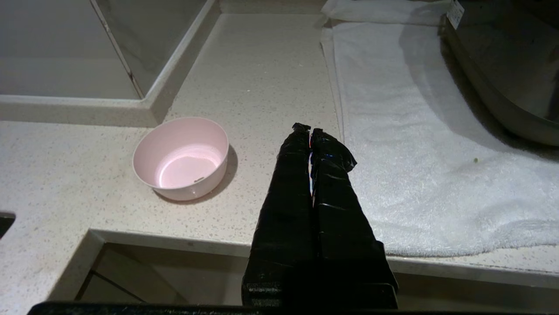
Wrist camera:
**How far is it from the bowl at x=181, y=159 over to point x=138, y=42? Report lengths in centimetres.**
Roughly 17.7 cm

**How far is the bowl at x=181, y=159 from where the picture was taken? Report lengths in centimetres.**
Roughly 39.9 cm

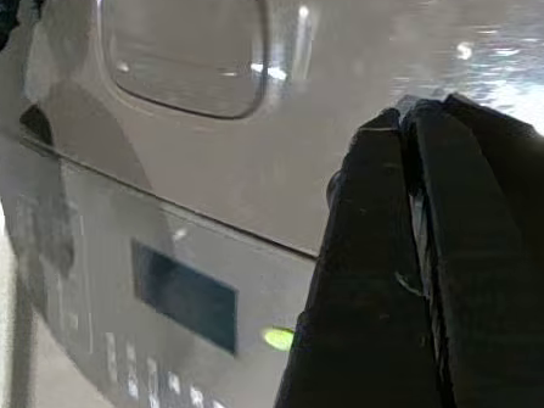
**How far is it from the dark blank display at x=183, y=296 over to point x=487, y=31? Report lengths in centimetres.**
Roughly 10.6 cm

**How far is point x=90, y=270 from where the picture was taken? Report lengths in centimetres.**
Roughly 22.9 cm

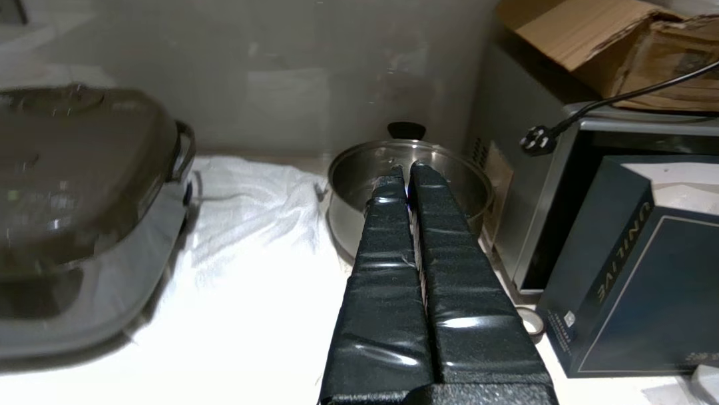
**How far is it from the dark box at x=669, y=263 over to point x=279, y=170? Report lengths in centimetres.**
Roughly 61.1 cm

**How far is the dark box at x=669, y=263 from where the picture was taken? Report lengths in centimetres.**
Roughly 40.3 cm

